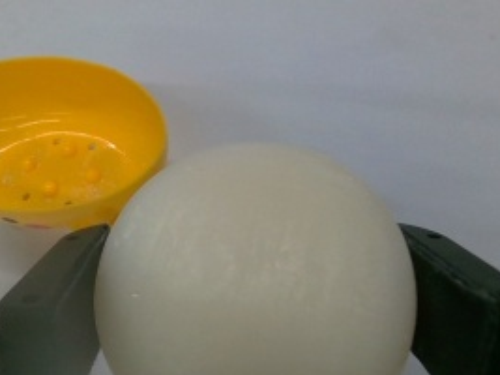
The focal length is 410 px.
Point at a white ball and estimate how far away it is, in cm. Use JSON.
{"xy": [255, 293], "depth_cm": 7.1}
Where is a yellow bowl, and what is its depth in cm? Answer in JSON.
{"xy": [32, 139], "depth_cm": 19.8}
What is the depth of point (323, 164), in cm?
8.7
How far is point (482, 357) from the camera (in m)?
0.068
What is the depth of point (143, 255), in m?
0.077
